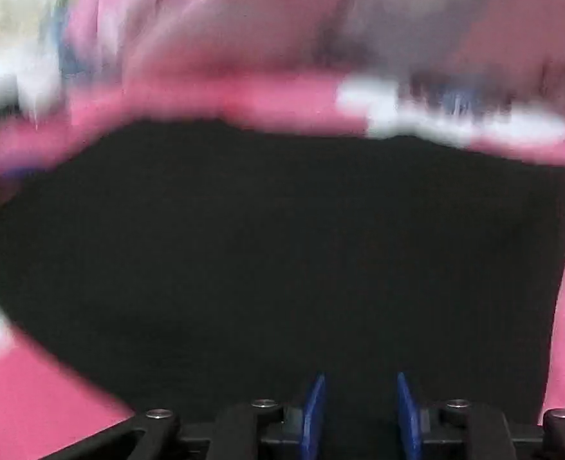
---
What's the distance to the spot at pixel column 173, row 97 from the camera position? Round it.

0.55 metres

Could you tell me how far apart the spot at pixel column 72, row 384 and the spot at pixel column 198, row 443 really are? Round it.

0.13 metres

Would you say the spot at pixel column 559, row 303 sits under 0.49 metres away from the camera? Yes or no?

yes

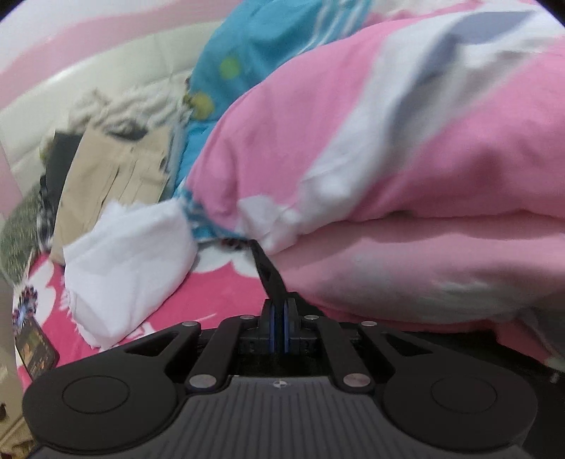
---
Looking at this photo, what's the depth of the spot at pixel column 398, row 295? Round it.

0.19 metres

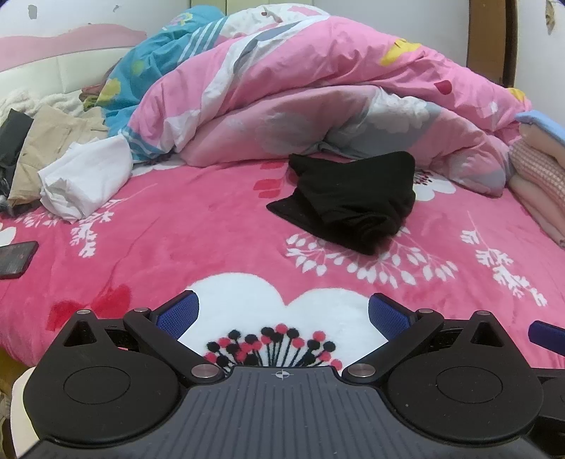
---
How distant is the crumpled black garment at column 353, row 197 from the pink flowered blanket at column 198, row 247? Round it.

0.19 metres

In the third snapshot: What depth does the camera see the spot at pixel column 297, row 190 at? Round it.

0.39 metres

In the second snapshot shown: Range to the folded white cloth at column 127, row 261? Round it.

0.30 metres

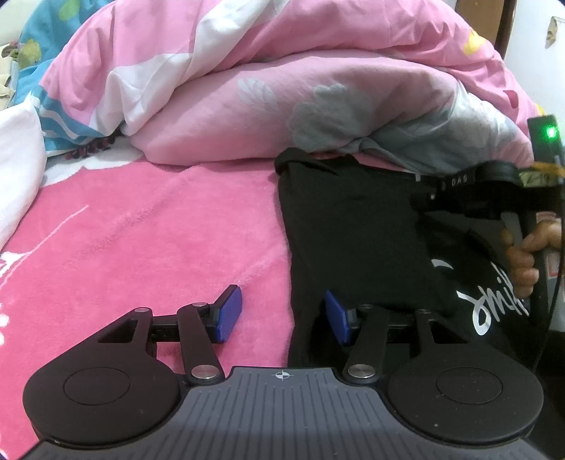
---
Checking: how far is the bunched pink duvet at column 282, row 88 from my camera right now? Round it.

0.22 metres

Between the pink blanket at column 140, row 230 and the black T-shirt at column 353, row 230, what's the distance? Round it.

0.16 metres

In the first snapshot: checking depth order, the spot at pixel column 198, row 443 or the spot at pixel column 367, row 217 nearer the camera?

the spot at pixel column 198, row 443

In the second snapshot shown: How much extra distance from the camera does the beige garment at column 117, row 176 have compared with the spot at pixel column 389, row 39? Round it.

0.22 metres

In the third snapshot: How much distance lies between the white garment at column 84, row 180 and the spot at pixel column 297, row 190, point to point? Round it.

0.37 metres

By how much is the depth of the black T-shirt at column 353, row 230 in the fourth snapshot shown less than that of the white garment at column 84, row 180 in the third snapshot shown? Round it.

0.16 metres

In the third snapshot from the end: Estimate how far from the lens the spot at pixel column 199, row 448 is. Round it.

0.03 metres

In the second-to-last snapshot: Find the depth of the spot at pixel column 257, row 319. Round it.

0.22 metres

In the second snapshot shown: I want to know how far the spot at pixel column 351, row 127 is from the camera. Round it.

0.16 metres

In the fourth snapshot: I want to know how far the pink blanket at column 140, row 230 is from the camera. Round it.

0.18 metres

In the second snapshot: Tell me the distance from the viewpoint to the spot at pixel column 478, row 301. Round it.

0.16 metres

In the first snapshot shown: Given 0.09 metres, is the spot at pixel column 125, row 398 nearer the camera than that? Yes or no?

no

